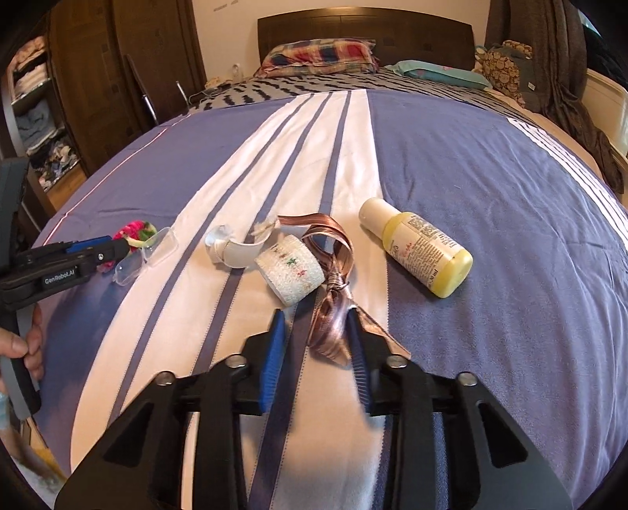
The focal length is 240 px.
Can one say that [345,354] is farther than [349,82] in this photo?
No

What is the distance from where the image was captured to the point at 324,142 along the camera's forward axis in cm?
29.6

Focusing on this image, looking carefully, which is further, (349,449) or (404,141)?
(404,141)

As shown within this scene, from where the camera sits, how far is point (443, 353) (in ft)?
0.340

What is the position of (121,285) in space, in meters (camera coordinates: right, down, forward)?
(-0.170, 0.023, 0.165)

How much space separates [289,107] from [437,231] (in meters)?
0.509

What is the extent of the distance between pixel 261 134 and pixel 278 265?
1.074 ft

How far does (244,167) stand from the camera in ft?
0.906

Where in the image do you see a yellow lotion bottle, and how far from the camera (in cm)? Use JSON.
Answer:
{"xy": [419, 247], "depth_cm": 12.5}

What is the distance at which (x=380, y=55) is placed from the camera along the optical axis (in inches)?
43.39

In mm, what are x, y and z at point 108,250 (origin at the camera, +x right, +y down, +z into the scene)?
(-182, -7, 159)

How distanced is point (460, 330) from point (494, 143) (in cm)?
38.8

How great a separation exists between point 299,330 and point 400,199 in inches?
5.42

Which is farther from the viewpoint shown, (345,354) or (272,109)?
(272,109)

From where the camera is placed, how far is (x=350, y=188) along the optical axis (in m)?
0.210

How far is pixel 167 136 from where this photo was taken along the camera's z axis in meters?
0.494

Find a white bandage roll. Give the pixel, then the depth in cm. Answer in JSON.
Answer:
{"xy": [292, 270], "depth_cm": 12.0}

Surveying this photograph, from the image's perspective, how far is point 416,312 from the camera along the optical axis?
123 mm

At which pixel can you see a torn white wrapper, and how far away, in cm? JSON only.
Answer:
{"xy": [235, 251], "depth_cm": 15.2}

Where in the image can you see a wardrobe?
(39, 110)

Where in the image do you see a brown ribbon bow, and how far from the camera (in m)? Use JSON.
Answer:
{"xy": [329, 283], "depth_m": 0.128}

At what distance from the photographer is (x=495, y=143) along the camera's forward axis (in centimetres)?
29.8
